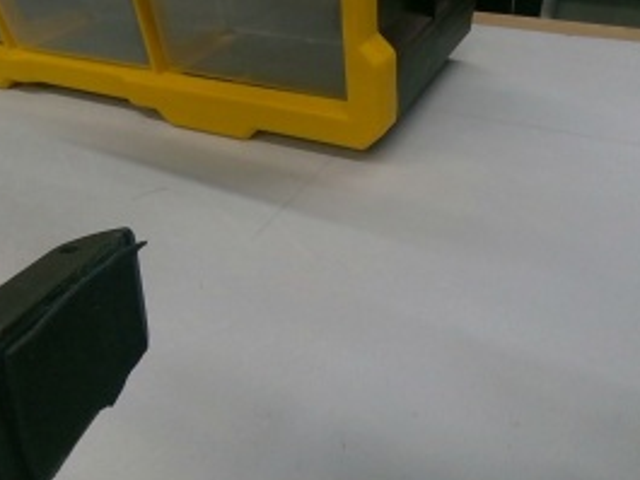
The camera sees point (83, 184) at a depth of 0.256 meters.
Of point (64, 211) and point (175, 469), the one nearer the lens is point (175, 469).
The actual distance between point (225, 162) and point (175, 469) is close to 0.155 meters.
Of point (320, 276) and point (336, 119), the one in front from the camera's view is point (320, 276).
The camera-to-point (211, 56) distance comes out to 0.262 meters.
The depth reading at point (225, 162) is 0.262 meters.
